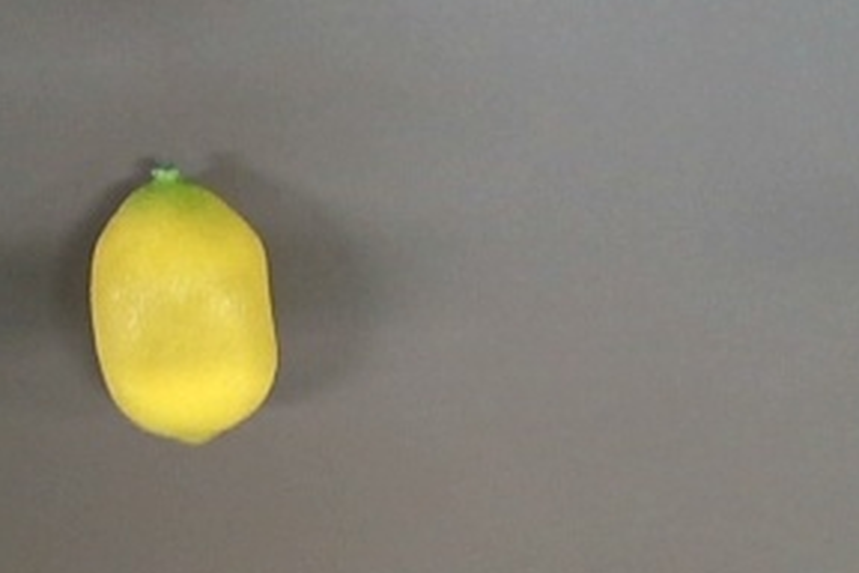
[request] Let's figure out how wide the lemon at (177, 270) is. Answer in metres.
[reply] Roughly 0.057m.
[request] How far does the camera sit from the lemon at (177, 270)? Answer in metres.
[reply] Roughly 0.365m.
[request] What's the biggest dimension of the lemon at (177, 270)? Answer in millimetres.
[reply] Roughly 93mm.
